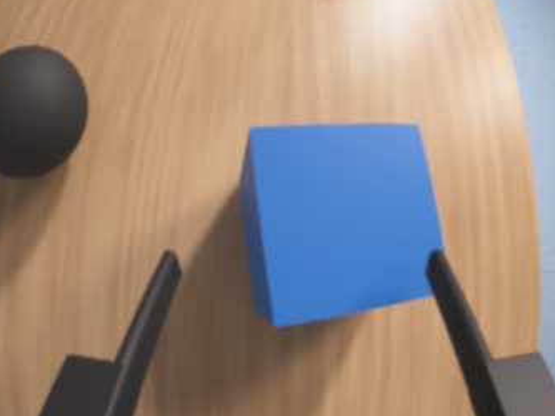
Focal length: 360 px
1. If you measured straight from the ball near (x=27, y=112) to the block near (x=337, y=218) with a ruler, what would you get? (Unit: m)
Roughly 0.112m in a straight line.
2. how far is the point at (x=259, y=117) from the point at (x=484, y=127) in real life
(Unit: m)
0.138m
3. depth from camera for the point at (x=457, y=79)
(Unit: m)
About 0.196m.
